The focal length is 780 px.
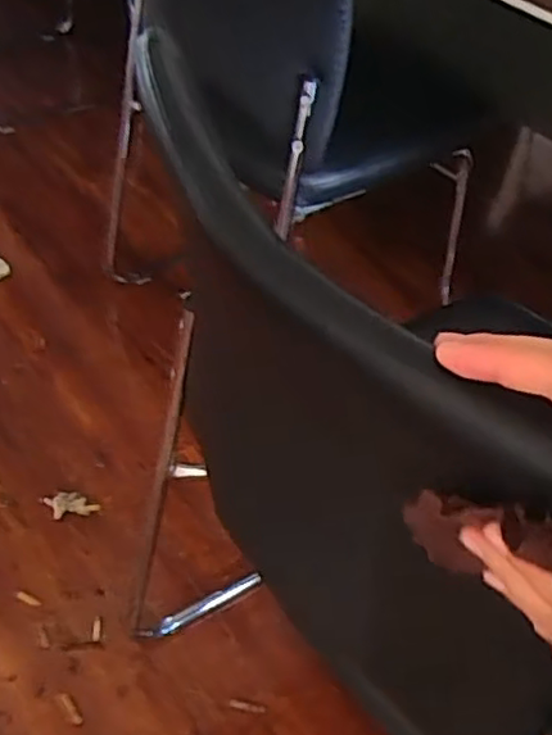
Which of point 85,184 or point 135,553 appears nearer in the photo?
point 135,553

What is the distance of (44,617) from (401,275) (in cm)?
93.7

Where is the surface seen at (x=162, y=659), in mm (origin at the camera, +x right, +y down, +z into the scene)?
(-148, 382, 1002)

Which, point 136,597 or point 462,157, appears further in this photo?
point 462,157

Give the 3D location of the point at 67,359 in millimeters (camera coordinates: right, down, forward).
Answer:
(-365, -13, 1362)

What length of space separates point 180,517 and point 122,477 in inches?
5.01

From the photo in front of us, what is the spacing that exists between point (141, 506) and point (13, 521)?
18.6 centimetres

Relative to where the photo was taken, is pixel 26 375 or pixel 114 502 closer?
pixel 114 502

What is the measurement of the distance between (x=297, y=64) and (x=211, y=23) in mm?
107

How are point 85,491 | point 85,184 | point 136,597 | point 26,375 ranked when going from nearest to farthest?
point 136,597 → point 85,491 → point 26,375 → point 85,184

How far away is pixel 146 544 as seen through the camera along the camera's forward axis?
3.635 ft

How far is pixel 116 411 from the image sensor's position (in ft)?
4.204

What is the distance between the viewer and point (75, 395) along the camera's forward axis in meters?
1.302

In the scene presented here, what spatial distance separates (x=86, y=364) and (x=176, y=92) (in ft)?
3.198

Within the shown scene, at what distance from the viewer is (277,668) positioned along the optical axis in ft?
3.305

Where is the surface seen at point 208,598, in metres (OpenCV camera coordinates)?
(-0.093, 0.317, 1.058)

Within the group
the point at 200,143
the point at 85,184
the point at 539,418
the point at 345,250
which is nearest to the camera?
the point at 539,418

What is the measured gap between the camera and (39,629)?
1.012m

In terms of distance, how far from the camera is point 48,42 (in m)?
2.129

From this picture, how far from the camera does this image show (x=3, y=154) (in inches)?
70.54

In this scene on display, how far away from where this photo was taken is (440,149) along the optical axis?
1124 millimetres

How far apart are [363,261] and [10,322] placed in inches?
27.04

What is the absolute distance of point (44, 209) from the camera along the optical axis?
1674 millimetres
